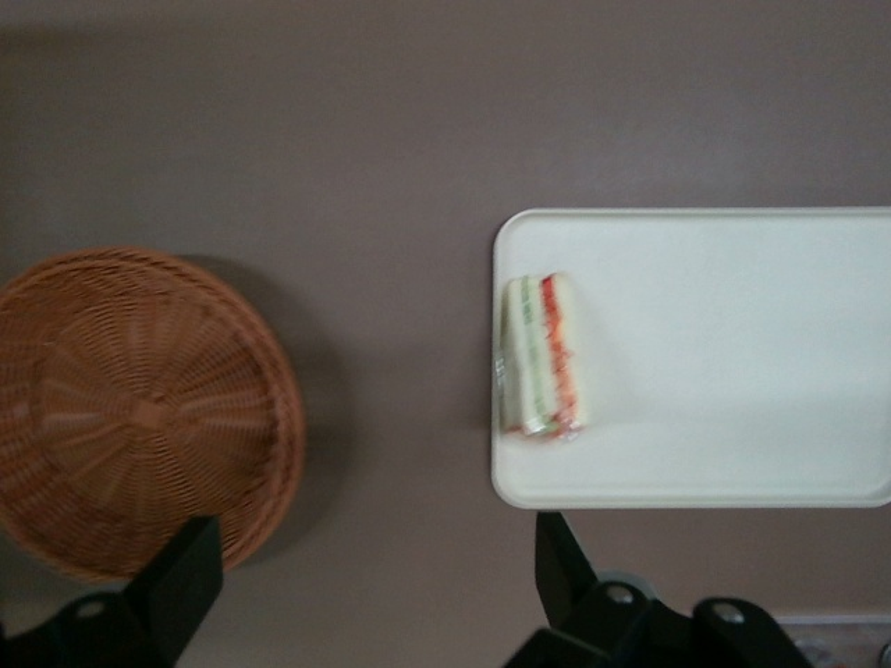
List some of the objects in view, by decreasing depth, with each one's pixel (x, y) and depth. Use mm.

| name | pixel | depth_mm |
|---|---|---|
| white tray | [732, 356] | 481 |
| brown wicker basket | [141, 395] | 479 |
| wrapped sandwich | [538, 362] | 419 |

